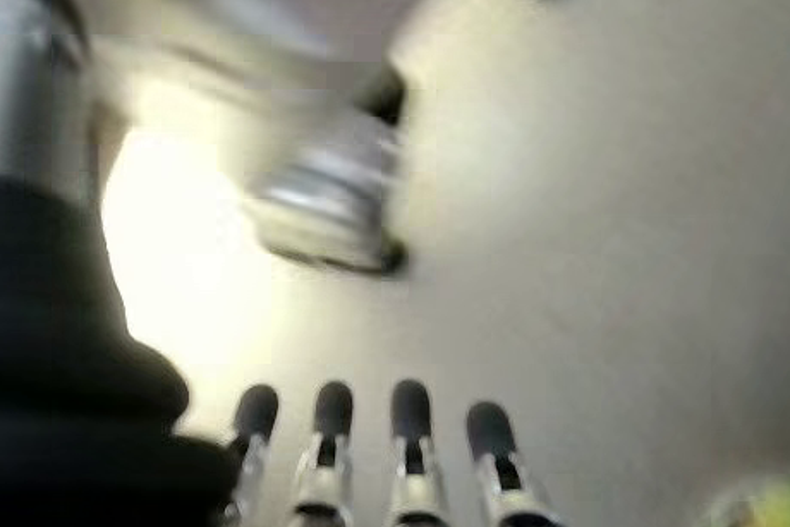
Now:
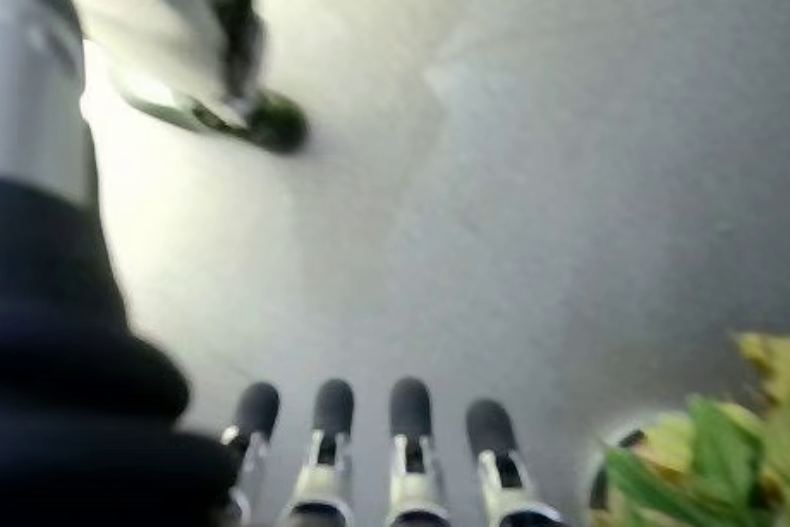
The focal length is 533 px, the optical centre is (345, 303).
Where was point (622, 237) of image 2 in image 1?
[705, 326]
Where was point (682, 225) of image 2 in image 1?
[765, 311]
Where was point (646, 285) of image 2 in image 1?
[737, 369]
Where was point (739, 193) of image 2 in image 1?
out of view
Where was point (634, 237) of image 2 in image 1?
[718, 325]
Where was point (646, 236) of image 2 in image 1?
[730, 323]
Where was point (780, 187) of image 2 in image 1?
out of view
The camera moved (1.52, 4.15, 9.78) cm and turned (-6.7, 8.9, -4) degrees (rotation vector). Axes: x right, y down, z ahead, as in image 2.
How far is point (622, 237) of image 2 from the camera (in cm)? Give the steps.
In image 1: (705, 326)
Lens distortion: too large to triangulate
Depth by eye ≈ 53.7 cm
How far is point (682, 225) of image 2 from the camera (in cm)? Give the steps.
In image 1: (765, 311)
Lens distortion: too large to triangulate
Depth by eye ≈ 54.0 cm
